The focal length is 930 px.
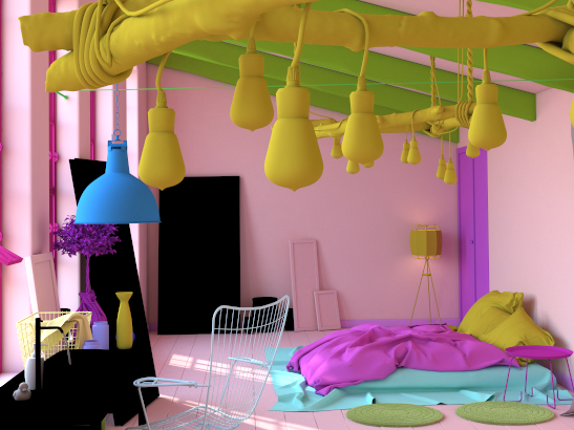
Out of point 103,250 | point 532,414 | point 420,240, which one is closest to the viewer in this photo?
point 103,250

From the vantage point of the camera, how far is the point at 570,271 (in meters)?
8.89

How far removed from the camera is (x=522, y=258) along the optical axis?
34.2 feet

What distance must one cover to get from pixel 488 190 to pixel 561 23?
951 cm

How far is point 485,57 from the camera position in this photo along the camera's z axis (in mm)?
2483

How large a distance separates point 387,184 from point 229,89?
2.67 metres

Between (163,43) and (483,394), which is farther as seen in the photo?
(483,394)

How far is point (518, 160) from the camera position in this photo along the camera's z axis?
1048cm

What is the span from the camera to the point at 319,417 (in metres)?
7.88

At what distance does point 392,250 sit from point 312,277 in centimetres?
125

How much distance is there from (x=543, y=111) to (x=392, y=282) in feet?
14.9

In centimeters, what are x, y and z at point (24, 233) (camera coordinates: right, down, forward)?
(-174, 12, 615)

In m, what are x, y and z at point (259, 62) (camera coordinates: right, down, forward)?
(-0.06, -0.35, 2.12)

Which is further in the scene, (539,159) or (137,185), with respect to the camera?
(539,159)

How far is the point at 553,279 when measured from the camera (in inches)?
369

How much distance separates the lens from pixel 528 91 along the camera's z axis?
9.79 metres

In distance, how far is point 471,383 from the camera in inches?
350

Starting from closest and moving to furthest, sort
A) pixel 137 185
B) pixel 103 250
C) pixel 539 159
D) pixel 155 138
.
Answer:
pixel 155 138
pixel 137 185
pixel 103 250
pixel 539 159

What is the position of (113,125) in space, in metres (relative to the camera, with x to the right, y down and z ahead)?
(-1.86, -0.97, 9.98)

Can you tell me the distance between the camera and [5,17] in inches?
241

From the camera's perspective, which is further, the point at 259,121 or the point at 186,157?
the point at 186,157

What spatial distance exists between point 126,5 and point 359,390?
7.15m

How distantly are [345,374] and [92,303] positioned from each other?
10.4 ft
